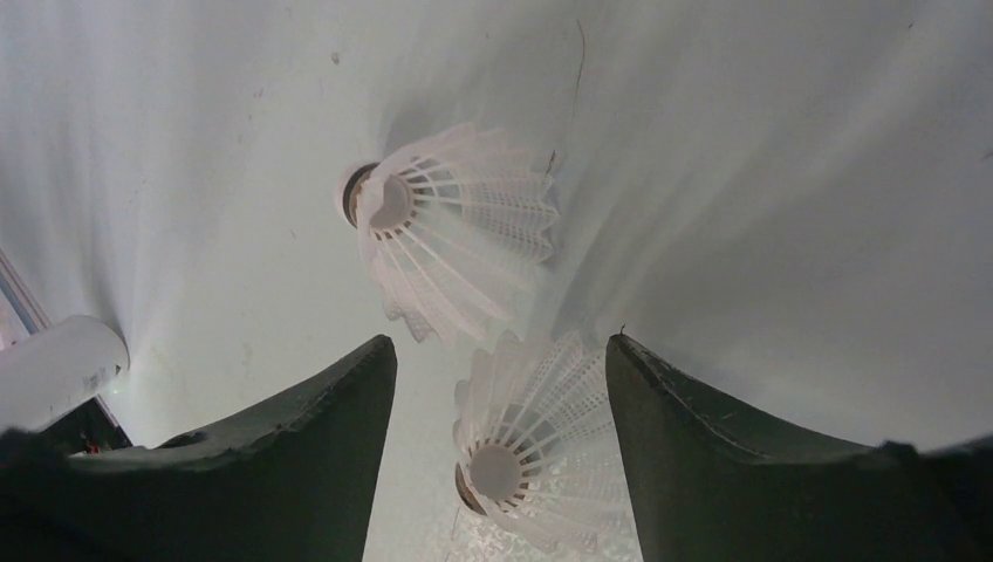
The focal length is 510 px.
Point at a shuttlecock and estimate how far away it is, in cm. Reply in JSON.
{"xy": [450, 213], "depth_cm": 18.0}
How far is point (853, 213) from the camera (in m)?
0.114
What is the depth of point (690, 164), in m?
0.132
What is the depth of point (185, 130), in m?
0.280
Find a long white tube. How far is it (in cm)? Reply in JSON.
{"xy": [63, 363], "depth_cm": 39.0}
